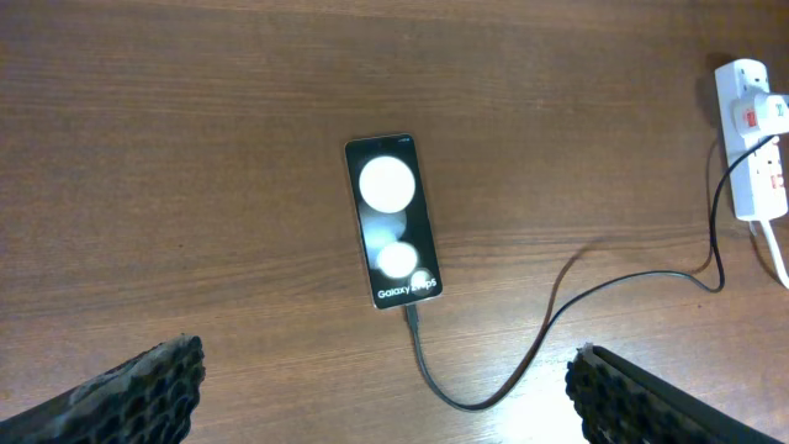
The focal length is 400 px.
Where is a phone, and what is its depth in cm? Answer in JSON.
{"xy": [396, 232], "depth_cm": 39.5}
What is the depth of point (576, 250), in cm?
45.2
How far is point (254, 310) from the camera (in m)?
0.362
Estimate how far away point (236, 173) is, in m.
0.370
